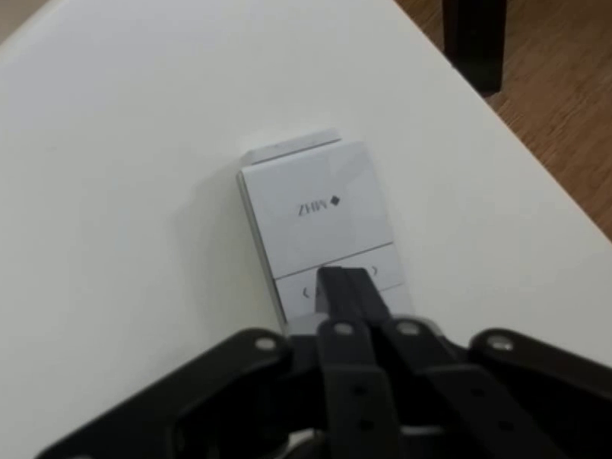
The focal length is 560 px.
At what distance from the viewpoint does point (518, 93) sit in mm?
960

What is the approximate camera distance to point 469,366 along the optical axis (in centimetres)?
10.9

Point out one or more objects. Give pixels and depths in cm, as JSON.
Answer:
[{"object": "remote", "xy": [320, 214], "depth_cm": 17.9}]

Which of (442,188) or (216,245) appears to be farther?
(442,188)

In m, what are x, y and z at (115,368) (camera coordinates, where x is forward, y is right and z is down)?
(0.175, -0.062, 0.045)

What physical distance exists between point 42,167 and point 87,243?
28 mm

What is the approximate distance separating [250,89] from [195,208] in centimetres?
4.5

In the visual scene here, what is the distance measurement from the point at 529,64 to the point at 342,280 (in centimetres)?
92.6

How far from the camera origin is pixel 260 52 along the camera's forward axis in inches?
7.56

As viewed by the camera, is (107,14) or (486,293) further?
(486,293)

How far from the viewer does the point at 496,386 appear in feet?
0.339

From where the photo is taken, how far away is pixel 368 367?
0.352 feet

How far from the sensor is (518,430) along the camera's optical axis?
0.091m

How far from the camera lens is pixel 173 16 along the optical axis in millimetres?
185

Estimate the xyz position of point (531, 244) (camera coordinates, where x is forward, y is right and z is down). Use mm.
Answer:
(216, 82, 6)

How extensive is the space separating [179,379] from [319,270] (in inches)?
2.74

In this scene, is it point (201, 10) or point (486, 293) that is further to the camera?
point (486, 293)

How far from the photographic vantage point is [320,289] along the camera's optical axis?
0.161 m
